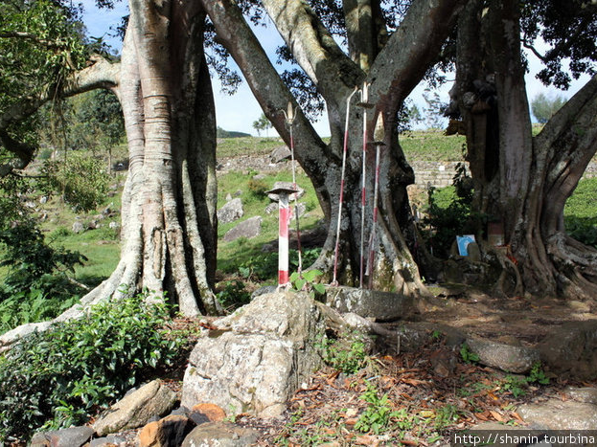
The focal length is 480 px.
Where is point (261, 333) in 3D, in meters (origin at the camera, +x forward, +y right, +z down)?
(3.84, -0.30, 0.88)

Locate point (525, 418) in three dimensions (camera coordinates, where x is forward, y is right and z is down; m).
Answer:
(3.21, 1.49, 1.28)

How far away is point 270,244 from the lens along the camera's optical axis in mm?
13366

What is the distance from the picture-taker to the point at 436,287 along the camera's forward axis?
21.4ft

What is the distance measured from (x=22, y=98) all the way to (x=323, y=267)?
17.7 ft

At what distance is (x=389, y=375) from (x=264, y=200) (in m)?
16.4

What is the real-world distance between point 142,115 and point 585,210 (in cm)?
1460

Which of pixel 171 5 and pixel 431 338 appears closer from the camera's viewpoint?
pixel 431 338

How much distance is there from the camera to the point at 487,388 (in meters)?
3.57

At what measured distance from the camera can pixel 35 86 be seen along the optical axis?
7354 mm

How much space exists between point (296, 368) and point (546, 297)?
15.2ft

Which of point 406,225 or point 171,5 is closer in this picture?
point 171,5

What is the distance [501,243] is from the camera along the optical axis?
7821mm

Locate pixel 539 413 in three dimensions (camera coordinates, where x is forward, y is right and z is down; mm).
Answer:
(3243, 1593, 1258)

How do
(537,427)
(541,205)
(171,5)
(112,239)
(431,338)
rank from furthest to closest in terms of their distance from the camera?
(112,239)
(541,205)
(171,5)
(431,338)
(537,427)

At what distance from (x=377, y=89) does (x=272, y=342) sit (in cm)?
410

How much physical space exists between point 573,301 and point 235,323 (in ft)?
15.5

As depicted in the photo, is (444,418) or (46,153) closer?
(444,418)

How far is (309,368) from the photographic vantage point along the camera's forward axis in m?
3.83

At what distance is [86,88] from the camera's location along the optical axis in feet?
23.3

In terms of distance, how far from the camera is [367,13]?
9.36m

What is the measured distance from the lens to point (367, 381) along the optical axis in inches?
145

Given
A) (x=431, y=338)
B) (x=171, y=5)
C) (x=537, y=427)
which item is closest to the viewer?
(x=537, y=427)
